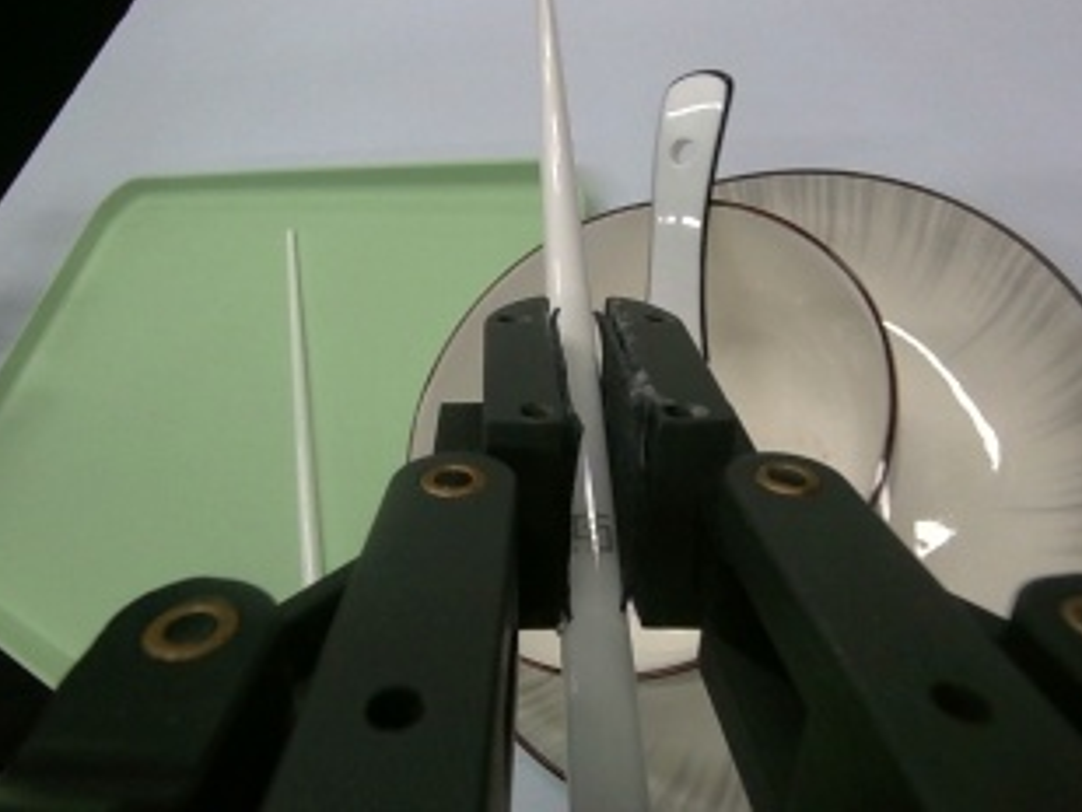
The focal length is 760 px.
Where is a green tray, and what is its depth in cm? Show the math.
Position in the image: (110, 488)
Endpoints: (45, 679), (356, 168)
Size in the image = √((356 - 45)² + (679 - 168)²) = 598 px
Actual size ≈ 27.0 cm
Distance from the camera = focal length × actual size / size in the image = 760 × 27.0 / 598 = 34.3 cm
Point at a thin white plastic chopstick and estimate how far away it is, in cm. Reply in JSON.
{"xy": [309, 558], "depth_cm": 29.0}
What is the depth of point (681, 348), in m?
0.095
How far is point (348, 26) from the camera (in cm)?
47.1
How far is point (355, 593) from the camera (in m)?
0.060
